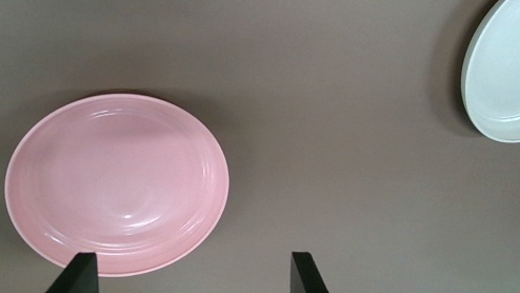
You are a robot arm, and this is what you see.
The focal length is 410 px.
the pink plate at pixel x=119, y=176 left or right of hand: Left.
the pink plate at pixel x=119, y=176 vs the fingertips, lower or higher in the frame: Higher.
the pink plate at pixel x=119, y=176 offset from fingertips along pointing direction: 8.9 inches.
